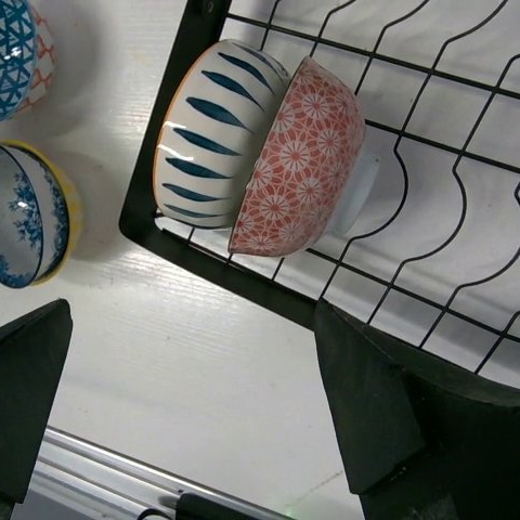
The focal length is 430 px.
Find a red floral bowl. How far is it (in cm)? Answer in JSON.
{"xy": [309, 156], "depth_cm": 19.3}
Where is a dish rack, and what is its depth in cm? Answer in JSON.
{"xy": [437, 264], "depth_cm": 28.2}
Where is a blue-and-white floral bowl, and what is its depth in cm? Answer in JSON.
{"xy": [15, 213], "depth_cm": 39.2}
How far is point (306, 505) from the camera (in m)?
0.357
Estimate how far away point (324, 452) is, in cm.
34.2
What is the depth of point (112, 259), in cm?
38.9
